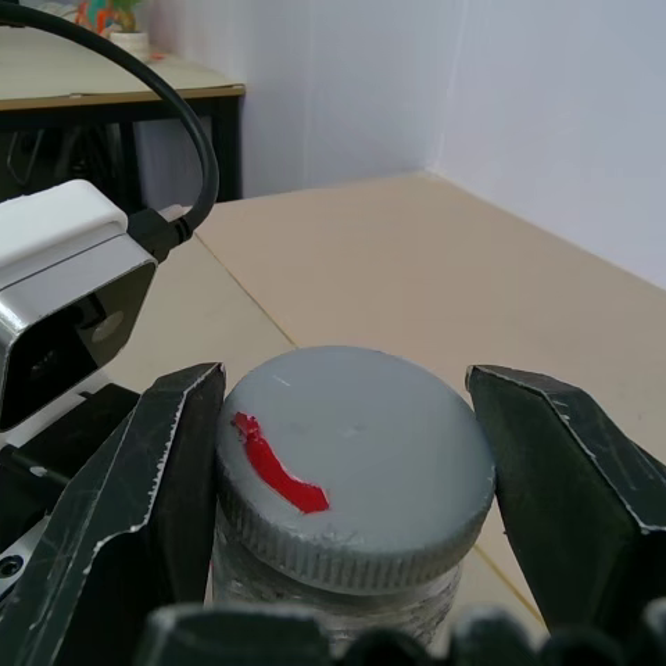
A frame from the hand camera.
Input: Before I do anything, I need to know how wide the lid is. I need it in millimetres.
Output: 43mm
Input: From this vantage point, how far off is the lid? I need it in millimetres.
Output: 84mm
